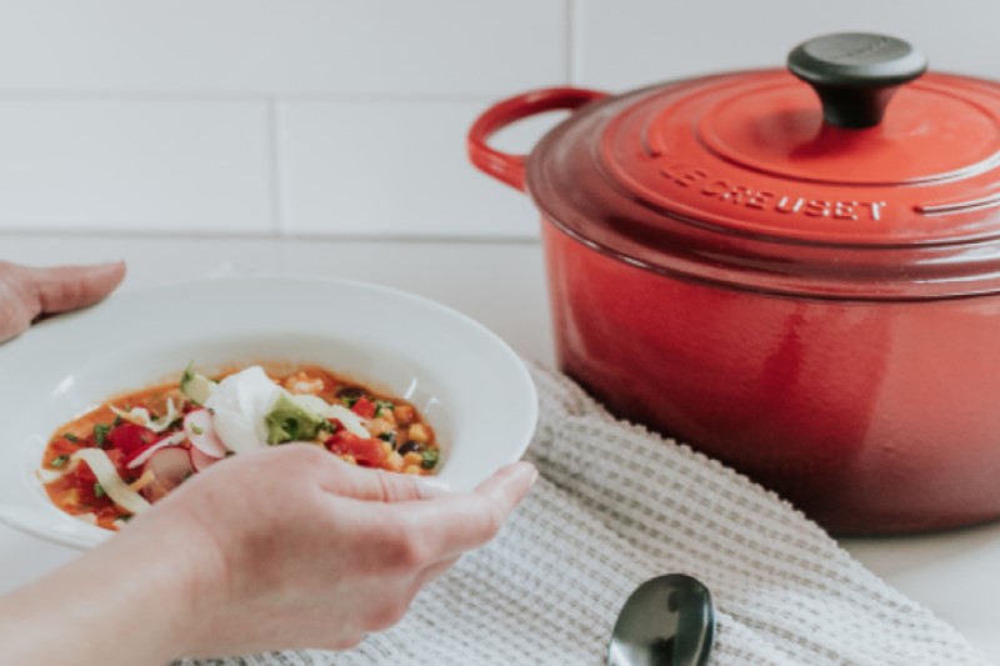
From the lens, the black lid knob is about 734 millimeters away.
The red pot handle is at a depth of 876 millimeters.
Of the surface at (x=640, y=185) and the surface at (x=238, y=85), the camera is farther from the surface at (x=238, y=85).
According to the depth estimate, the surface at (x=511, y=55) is 1015 millimeters from the camera.
